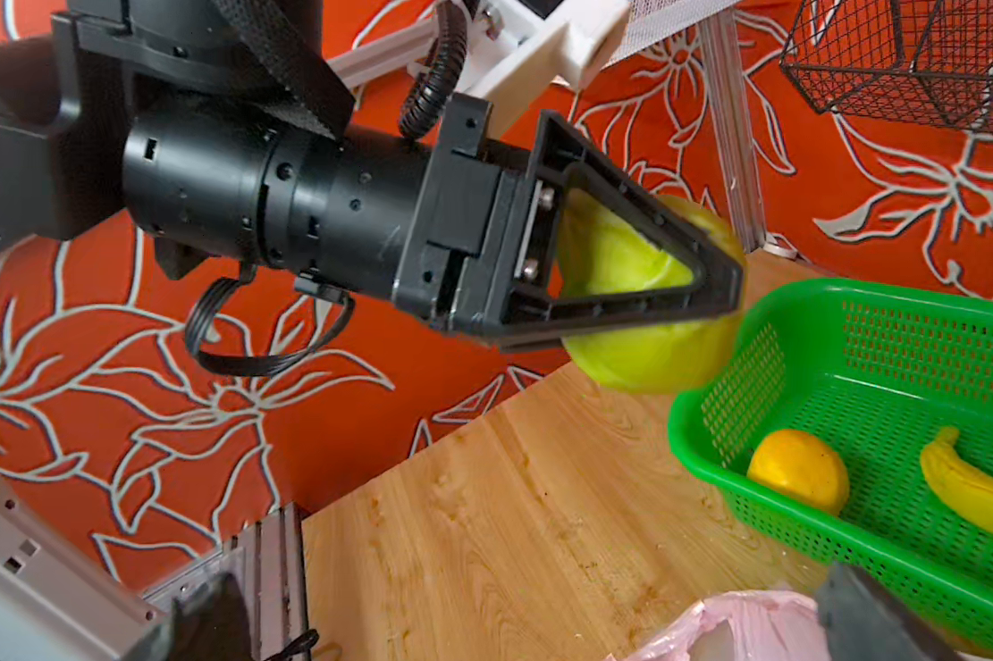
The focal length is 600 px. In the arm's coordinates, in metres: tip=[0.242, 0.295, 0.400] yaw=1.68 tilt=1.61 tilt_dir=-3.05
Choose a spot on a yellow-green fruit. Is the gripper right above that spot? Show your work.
Yellow-green fruit: pixel (626, 351)
Where the gripper would land: below the picture
Error right in the picture ≈ 0.023 m
Error up in the picture ≈ 0.107 m
Picture right, in the arm's axes = (cos(yaw), sin(yaw)) = (cos(1.68), sin(1.68)) = (-0.109, 0.994)
Picture up, in the arm's axes = (-sin(yaw), cos(yaw)) = (-0.994, -0.109)
Move = error right × picture right + error up × picture up = 0.023 × (-0.109, 0.994) + 0.107 × (-0.994, -0.109) = (-0.109, 0.011) m
New position = tip + move = (0.242, 0.295) + (-0.109, 0.011) = (0.133, 0.306) m
Distance to move = √((-0.109)² + 0.011²) = 0.110 m
Lined up (within 0.02 m)? 0.110 ≥ 0.02, so no
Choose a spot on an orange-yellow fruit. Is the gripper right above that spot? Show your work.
Orange-yellow fruit: pixel (800, 472)
Where the gripper would land: below the picture
Error right in the picture ≈ 0.123 m
Error up in the picture ≈ 0.288 m
Picture right, in the arm's axes = (cos(yaw), sin(yaw)) = (cos(1.68), sin(1.68)) = (-0.109, 0.994)
Picture up, in the arm's axes = (-sin(yaw), cos(yaw)) = (-0.994, -0.109)
Move = error right × picture right + error up × picture up = 0.123 × (-0.109, 0.994) + 0.288 × (-0.994, -0.109) = (-0.300, 0.091) m
New position = tip + move = (0.242, 0.295) + (-0.300, 0.091) = (-0.058, 0.386) m
Distance to move = √((-0.300)² + 0.091²) = 0.313 m
Lined up (within 0.02 m)? 0.313 ≥ 0.02, so no
